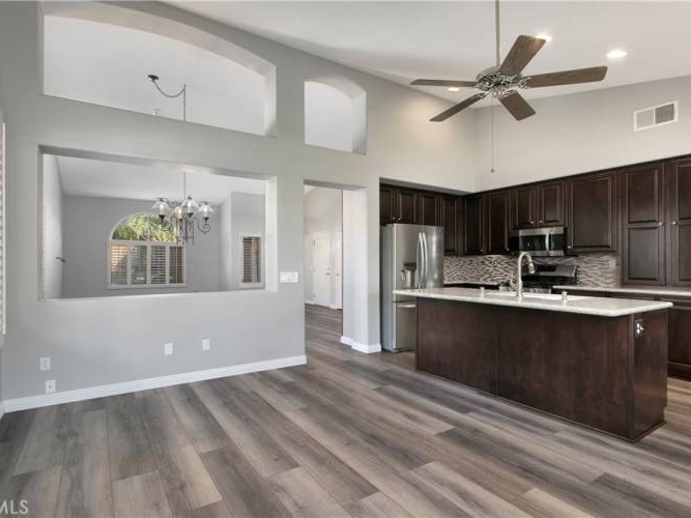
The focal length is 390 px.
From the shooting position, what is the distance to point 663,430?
2758 mm

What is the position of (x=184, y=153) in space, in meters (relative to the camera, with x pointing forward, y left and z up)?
(3.85, 1.57, 1.03)

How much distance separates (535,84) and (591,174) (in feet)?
8.99

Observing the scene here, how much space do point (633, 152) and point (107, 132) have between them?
571cm

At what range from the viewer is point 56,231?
7.28 metres

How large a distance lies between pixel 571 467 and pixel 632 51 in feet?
13.0

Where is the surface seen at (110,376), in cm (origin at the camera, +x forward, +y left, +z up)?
(352, 210, -105)

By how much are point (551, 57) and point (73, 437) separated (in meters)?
5.39

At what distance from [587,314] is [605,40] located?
274 cm

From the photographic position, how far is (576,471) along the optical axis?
7.23 feet

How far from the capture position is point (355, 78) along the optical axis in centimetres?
493

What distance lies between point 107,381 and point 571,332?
3886mm

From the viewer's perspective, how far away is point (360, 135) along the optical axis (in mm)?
5170

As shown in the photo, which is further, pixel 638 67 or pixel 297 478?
pixel 638 67

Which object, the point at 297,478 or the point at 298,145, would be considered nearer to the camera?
the point at 297,478

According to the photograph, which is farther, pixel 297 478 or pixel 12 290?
pixel 12 290

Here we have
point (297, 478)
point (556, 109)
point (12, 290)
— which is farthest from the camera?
point (556, 109)

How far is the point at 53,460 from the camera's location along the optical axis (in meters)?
2.39

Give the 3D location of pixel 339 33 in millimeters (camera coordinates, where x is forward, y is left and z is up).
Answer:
(3953, 62, 2277)

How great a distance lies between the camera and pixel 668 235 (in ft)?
13.8

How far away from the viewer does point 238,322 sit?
4185mm

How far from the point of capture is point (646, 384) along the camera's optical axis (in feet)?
8.88

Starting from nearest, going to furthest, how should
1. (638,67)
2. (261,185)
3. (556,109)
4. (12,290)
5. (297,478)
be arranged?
1. (297,478)
2. (12,290)
3. (638,67)
4. (556,109)
5. (261,185)
